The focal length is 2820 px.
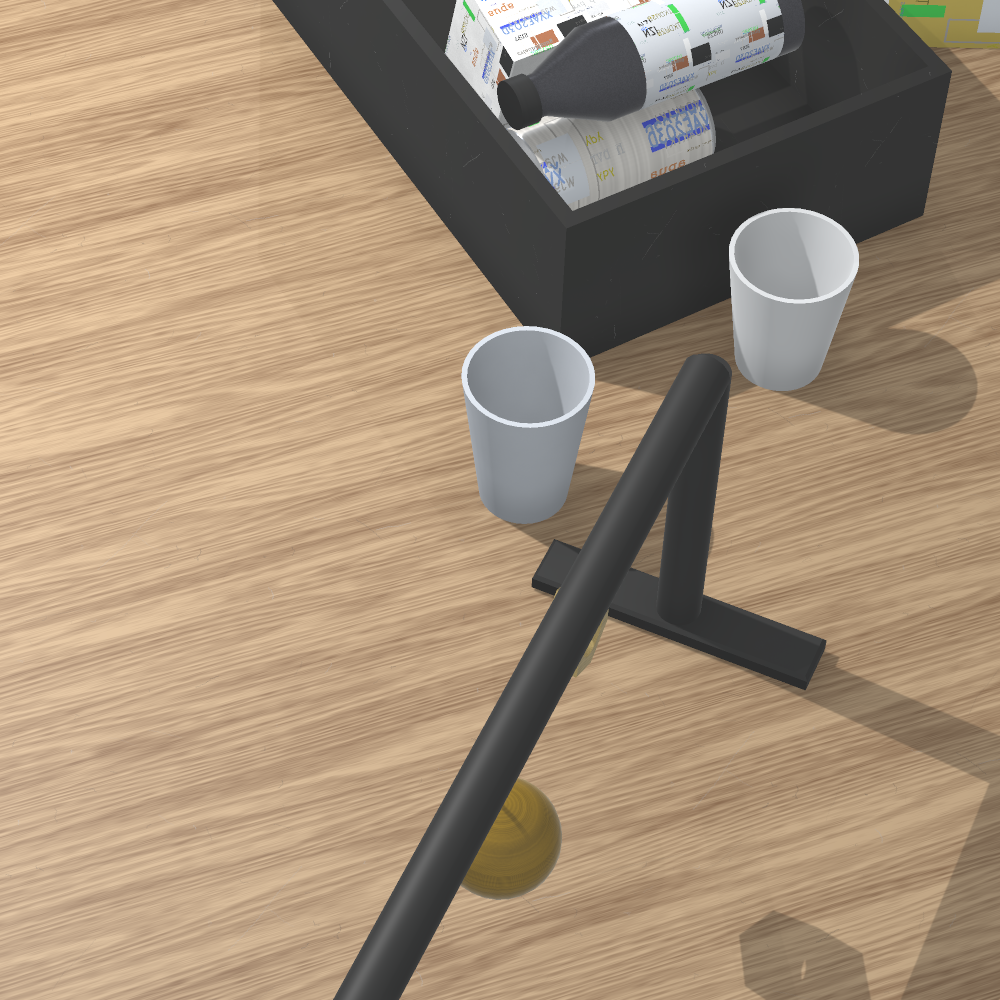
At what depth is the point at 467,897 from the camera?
4.677ft

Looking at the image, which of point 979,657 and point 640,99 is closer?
point 979,657

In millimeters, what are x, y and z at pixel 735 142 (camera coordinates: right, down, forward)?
(147, -223, 1759)

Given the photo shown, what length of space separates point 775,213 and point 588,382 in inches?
6.80

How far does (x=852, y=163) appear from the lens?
1648mm

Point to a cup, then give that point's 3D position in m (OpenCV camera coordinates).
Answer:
[788,270], at (0.167, -0.133, 1.635)

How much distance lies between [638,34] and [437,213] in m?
0.172

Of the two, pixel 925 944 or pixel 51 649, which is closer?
pixel 925 944

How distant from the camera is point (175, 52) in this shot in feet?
5.914

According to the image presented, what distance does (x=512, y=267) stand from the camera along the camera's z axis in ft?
5.391

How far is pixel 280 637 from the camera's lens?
1.522 m

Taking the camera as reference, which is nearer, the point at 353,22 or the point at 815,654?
the point at 815,654

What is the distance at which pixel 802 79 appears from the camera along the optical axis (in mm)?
1775

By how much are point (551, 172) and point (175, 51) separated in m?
0.294

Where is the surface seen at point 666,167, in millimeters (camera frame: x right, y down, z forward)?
(100, -199, 1694)

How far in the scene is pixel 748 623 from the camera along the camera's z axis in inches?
59.83

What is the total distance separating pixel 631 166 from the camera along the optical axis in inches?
66.12

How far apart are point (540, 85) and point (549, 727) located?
38.6 centimetres
